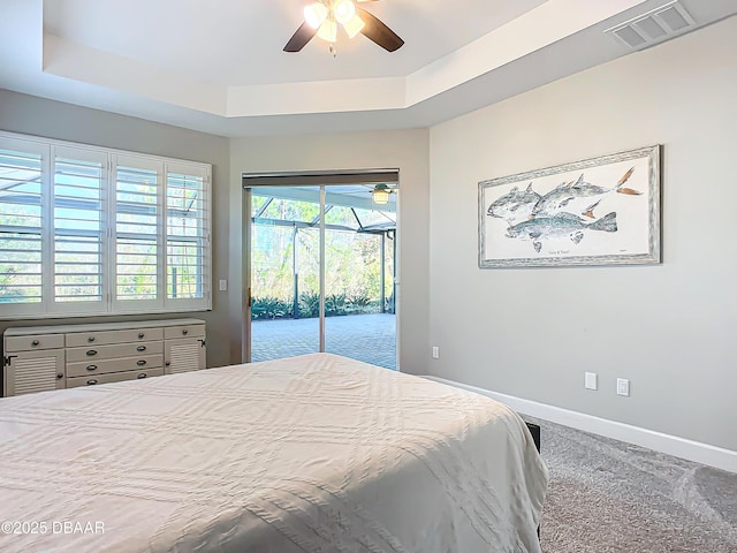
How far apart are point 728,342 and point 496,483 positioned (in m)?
2.04

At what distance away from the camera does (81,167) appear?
12.6 feet

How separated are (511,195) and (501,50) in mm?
1141

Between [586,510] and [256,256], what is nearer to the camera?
[586,510]

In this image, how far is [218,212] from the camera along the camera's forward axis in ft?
15.3

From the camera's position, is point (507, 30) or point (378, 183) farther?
point (378, 183)

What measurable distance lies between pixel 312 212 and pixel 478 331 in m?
2.21

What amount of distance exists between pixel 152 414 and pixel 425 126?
149 inches

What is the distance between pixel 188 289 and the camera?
441 cm

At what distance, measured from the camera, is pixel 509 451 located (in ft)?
4.95

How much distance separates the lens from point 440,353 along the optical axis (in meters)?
4.40

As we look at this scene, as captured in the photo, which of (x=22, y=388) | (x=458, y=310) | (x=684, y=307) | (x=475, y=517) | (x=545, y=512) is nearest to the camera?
(x=475, y=517)

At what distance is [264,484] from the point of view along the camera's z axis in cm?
102

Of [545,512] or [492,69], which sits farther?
[492,69]

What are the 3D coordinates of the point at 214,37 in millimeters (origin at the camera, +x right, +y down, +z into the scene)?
(-1121, -1743, 3188)

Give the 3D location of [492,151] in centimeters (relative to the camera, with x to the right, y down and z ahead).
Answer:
(110, -112, 390)

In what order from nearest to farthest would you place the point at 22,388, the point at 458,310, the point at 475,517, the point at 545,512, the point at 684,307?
the point at 475,517, the point at 545,512, the point at 684,307, the point at 22,388, the point at 458,310

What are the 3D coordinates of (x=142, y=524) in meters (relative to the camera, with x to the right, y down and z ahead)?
(-0.45, 0.49, 0.86)

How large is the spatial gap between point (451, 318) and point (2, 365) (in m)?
3.83

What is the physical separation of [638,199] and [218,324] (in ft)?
12.9

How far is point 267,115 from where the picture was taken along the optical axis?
4.08 meters

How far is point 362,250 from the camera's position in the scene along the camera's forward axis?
500 centimetres

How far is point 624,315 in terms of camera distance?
9.87ft
